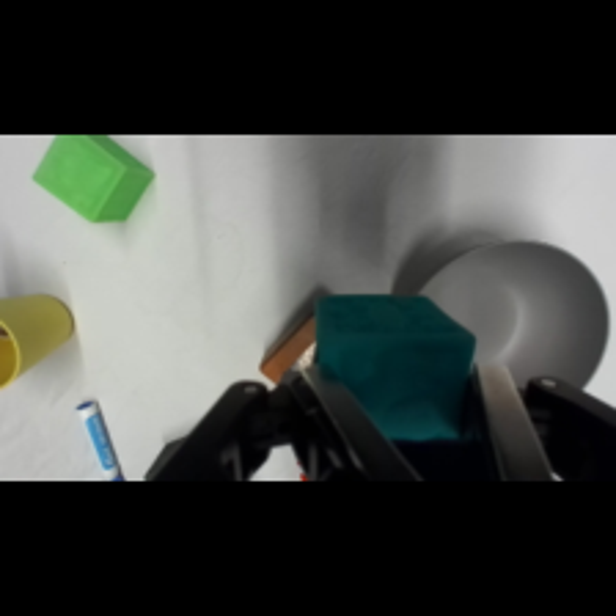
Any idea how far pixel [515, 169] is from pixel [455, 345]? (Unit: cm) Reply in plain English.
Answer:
My estimate is 28.2cm.
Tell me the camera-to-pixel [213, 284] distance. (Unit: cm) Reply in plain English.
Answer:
That's 33.8cm.
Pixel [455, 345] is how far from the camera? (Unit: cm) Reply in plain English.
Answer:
Approximately 11.0cm.
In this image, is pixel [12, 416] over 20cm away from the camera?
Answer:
yep
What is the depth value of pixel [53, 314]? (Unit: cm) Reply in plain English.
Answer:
32.3cm from the camera.
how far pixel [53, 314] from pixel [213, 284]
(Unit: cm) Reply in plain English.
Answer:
15.5cm
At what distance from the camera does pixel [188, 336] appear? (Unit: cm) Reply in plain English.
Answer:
Depth: 35.3cm.
